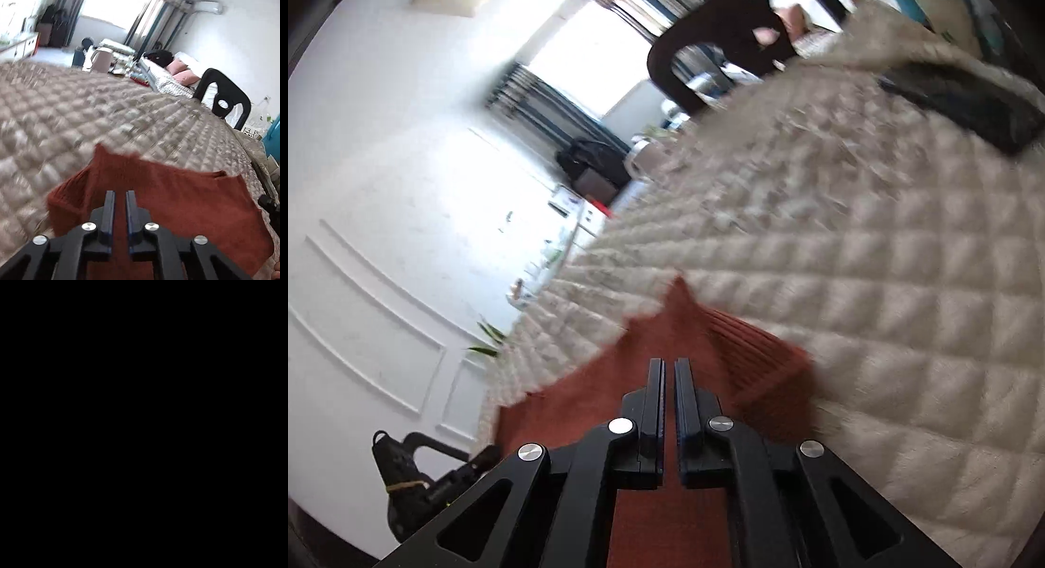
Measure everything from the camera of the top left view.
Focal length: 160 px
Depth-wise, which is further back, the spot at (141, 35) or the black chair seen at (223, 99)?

the spot at (141, 35)

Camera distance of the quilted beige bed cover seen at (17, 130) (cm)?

approx. 15.3 centimeters

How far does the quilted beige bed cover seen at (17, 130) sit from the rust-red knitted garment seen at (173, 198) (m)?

approx. 0.205 meters

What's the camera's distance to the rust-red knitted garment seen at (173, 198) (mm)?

approx. 175 millimeters

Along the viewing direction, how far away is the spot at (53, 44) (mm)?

approx. 2717 millimeters

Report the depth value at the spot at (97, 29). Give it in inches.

approx. 121.8 inches

